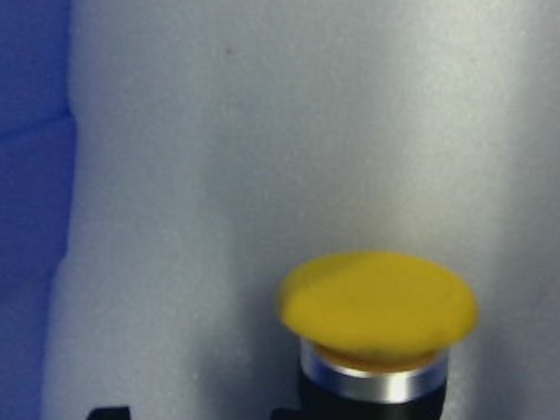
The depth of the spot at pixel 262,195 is 16.6 centimeters.
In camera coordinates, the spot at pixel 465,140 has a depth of 15.9 centimeters.
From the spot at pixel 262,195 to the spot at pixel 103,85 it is 4.2 centimeters.
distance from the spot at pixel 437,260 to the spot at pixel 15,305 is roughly 9.0 centimeters
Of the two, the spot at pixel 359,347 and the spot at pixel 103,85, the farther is the spot at pixel 103,85.
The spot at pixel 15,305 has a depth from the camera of 16.0 centimeters.
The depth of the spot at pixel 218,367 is 17.7 centimeters.
